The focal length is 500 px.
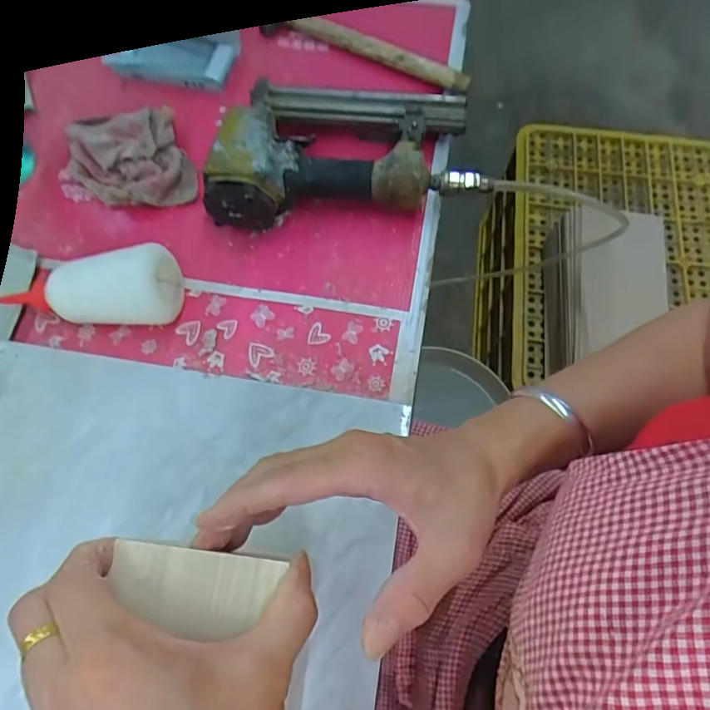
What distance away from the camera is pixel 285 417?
0.396 metres

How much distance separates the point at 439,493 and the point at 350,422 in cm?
16.5

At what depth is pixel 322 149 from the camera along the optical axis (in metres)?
0.507

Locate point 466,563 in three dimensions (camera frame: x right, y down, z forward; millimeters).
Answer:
(50, 93, 225)

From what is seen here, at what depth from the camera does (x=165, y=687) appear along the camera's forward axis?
0.185 m

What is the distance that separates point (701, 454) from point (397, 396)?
0.792 ft

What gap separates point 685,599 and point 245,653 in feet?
0.543

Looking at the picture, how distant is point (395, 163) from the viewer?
0.434m

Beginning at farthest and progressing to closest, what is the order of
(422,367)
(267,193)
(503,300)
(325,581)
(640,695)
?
(503,300) → (422,367) → (267,193) → (325,581) → (640,695)

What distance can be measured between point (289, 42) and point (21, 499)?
528 millimetres

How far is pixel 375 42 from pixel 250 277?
30.5cm

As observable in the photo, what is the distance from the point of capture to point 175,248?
46.9 centimetres

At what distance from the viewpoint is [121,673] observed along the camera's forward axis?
0.185m

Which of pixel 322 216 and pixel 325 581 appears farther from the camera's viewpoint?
pixel 322 216

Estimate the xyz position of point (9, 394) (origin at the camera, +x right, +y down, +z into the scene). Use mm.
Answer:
(-278, 32, 404)

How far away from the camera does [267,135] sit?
44.7 centimetres

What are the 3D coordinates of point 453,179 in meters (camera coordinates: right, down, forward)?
(0.088, -0.157, 0.447)

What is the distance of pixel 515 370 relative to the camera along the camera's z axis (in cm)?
82.8

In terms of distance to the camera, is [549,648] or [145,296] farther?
[145,296]

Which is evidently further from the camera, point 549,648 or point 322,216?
point 322,216

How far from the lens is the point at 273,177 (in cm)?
43.9

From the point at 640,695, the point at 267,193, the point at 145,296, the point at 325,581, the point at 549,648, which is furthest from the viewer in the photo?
the point at 267,193

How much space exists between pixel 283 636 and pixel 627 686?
132 mm
